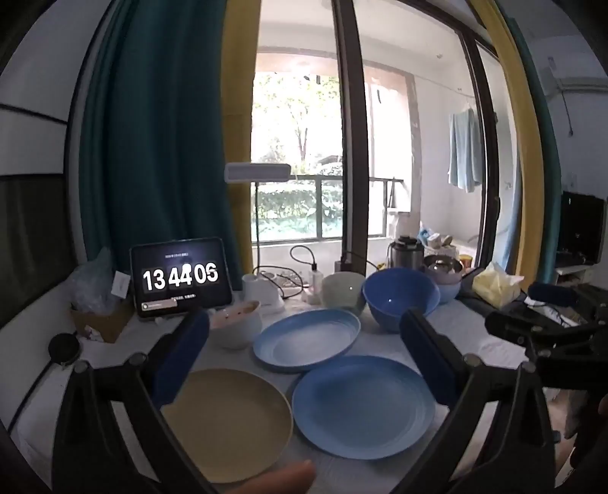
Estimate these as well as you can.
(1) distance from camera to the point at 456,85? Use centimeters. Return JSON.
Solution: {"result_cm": 182.6}
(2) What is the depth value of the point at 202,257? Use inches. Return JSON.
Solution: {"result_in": 21.4}
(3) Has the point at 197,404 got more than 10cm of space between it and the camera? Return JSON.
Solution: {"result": true}
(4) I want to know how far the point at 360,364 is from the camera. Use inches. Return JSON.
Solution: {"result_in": 13.3}
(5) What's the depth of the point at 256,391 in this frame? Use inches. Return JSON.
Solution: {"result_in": 11.3}
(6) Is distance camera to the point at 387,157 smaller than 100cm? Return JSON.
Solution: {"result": false}
